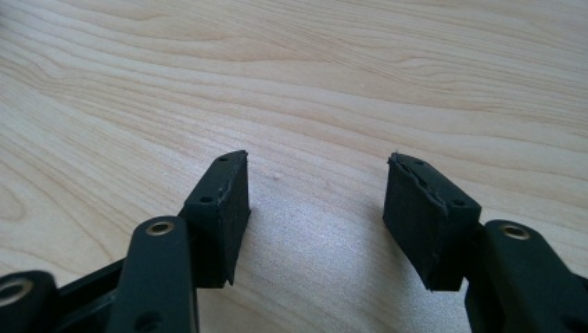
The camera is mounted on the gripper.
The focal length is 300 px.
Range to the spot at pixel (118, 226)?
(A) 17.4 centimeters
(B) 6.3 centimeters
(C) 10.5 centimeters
C
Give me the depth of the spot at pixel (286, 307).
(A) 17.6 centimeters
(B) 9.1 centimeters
B
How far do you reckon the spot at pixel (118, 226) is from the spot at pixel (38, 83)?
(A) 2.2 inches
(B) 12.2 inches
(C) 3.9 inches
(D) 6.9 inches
C
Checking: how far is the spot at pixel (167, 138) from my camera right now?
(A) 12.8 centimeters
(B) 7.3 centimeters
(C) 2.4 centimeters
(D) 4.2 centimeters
A
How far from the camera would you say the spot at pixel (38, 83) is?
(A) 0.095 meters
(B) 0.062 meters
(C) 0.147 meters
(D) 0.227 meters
C
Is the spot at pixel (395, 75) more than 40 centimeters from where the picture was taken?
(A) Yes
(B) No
B
